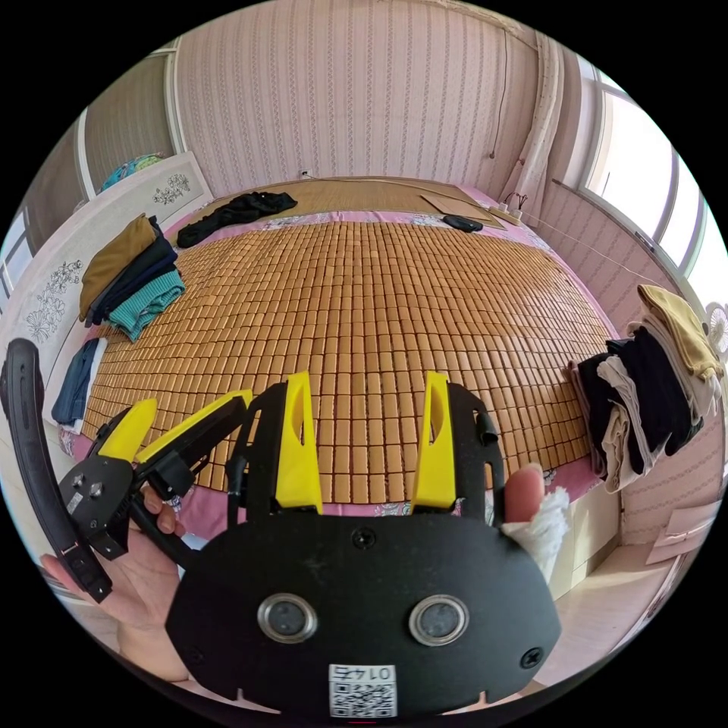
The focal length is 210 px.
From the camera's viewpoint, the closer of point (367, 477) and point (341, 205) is point (367, 477).
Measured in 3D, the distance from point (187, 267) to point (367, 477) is 88.8 cm.
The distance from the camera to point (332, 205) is 79.6 cm.
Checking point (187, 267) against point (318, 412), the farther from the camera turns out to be point (187, 267).
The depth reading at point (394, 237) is 60.7 cm.
